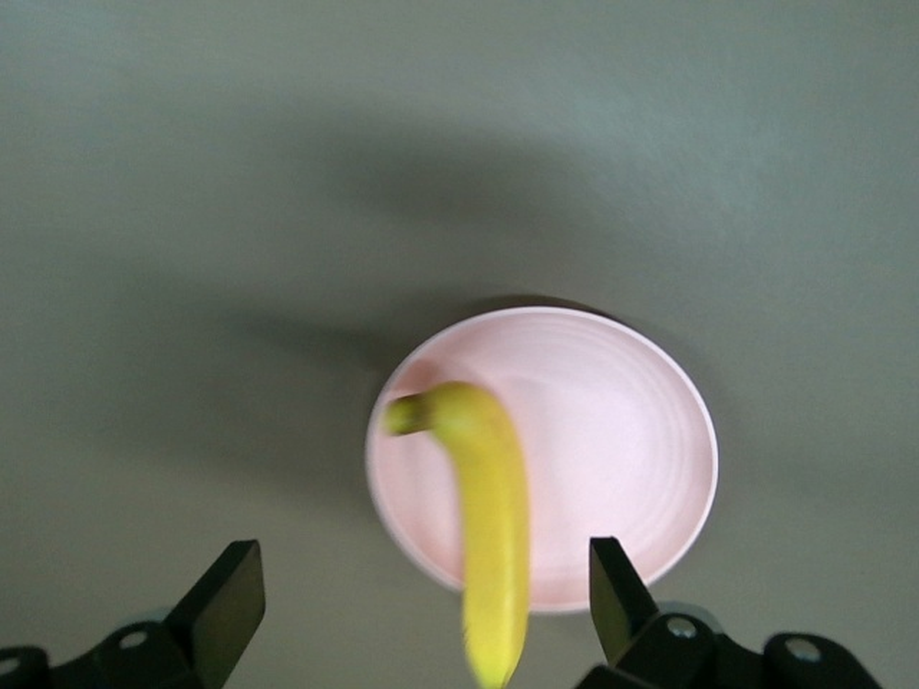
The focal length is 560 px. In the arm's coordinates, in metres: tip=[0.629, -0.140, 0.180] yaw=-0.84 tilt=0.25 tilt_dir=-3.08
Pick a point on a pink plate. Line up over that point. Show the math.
Pink plate: pixel (618, 447)
Where the gripper would land: (485, 361)
Offset right in the image: about 0.079 m
Offset up in the image: about -0.053 m
Image right, in the arm's axes = (cos(yaw), sin(yaw)) = (cos(-0.84), sin(-0.84)) = (0.667, -0.745)
Image up, in the arm's axes = (-sin(yaw), cos(yaw)) = (0.745, 0.667)
Move = offset right * image right + offset up * image up = 0.079 * (0.667, -0.745) + (-0.053) * (0.745, 0.667) = (0.013, -0.094) m
Target = tip + move = (0.629, -0.140) + (0.013, -0.094) = (0.642, -0.234) m
Length of the move = sqrt(0.013^2 + (-0.094)^2) = 0.095 m
Already lined up (within 0.02 m)? 0.095 >= 0.02, so no
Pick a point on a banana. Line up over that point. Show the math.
Banana: pixel (496, 504)
Where the gripper would land: (485, 361)
Offset right in the image: about 0.009 m
Offset up in the image: about -0.080 m
Image right, in the arm's axes = (cos(yaw), sin(yaw)) = (cos(-0.84), sin(-0.84)) = (0.667, -0.745)
Image up, in the arm's axes = (-sin(yaw), cos(yaw)) = (0.745, 0.667)
Move = offset right * image right + offset up * image up = 0.009 * (0.667, -0.745) + (-0.080) * (0.745, 0.667) = (-0.054, -0.060) m
Target = tip + move = (0.629, -0.140) + (-0.054, -0.060) = (0.575, -0.200) m
Length of the move = sqrt((-0.054)^2 + (-0.060)^2) = 0.081 m
Already lined up (within 0.02 m)? 0.081 >= 0.02, so no
